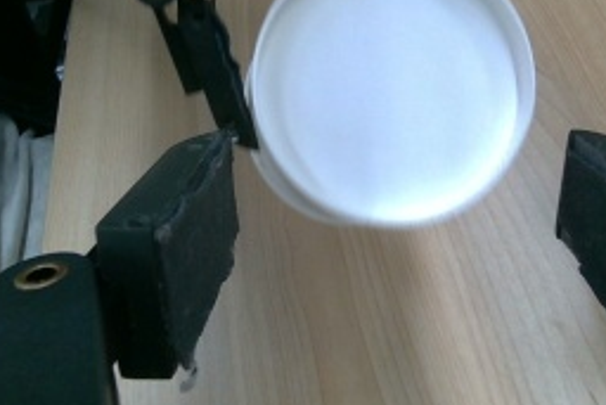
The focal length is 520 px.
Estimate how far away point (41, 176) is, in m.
0.28
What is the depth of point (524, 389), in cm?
18.1
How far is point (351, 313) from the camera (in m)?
0.20
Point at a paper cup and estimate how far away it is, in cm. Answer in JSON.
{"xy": [432, 86], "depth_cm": 13.2}
